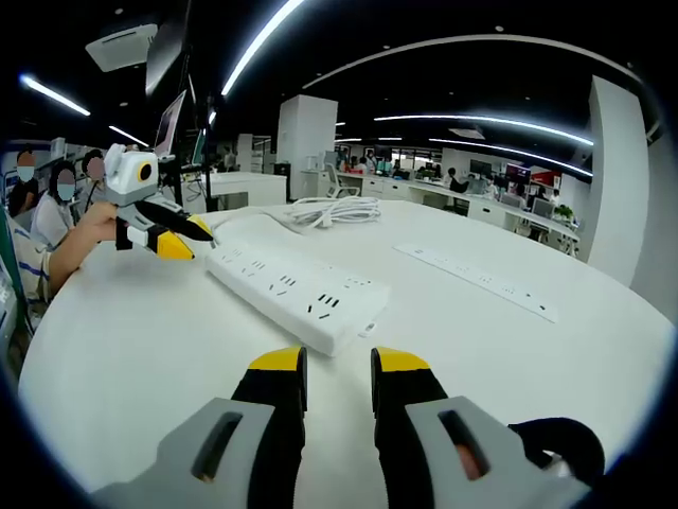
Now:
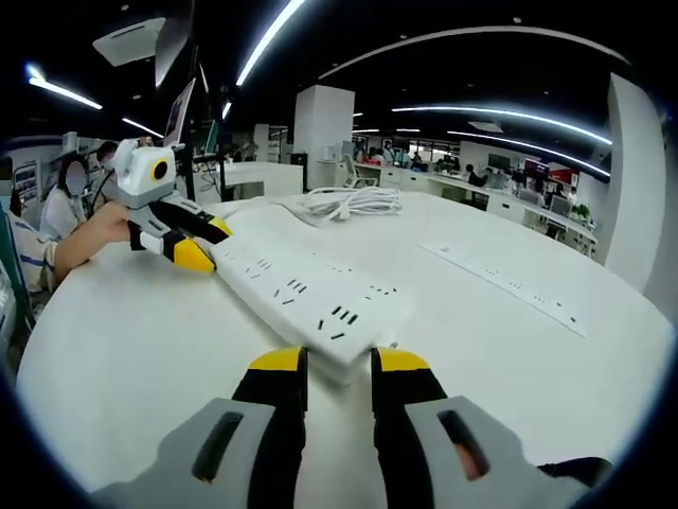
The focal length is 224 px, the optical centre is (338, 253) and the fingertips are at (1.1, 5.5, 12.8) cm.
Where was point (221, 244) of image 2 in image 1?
[217, 249]
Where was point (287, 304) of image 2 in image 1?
[281, 295]
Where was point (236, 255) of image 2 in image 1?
[232, 258]
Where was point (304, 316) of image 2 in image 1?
[295, 303]
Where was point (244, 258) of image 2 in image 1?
[239, 260]
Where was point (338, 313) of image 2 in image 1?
[323, 299]
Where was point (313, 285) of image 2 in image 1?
[300, 279]
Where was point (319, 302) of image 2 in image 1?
[307, 292]
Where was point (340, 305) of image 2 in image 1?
[325, 293]
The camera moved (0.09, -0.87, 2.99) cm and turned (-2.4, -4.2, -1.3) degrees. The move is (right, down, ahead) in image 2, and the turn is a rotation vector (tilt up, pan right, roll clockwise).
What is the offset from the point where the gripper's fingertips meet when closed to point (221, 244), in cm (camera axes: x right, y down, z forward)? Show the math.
Same point in image 1: (217, 249)
Lens distortion: too large to triangulate
Estimated depth ≈ 23.1 cm
Right of the camera ≈ -13.3 cm
Down from the camera ≈ -1.1 cm
From the fingertips = (right, down, depth) - fingertips = (-13.3, -1.1, 23.1) - (1.1, 5.5, 12.8) = (-14.4, -6.6, 10.3) cm
Is that point where the fingertips would close? no
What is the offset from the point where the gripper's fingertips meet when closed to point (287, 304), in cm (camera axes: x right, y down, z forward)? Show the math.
Same point in image 1: (281, 295)
Lens distortion: small
With the camera's turn undone = (281, 295) rotated by (2.4, 4.2, 1.3) degrees = (298, 284)
Disparity in y = 284 - 304 = -20 px
Pixels from centre = 284 - 253 = 31 px
Depth = (focal length · move down - pixels from centre · move ahead) / disparity = (224 · (-0.87) - 31 · 2.99) / (-20) = (-194.88 - 92.69) / (-20) = -287.57 / (-20) = 14.4 cm
Right of the camera ≈ -3.4 cm
Down from the camera ≈ 3.4 cm
From the fingertips = (right, down, depth) - fingertips = (-3.4, 3.4, 14.4) - (1.1, 5.5, 12.8) = (-4.5, -2.1, 1.6) cm
Is that point where the fingertips would close? no
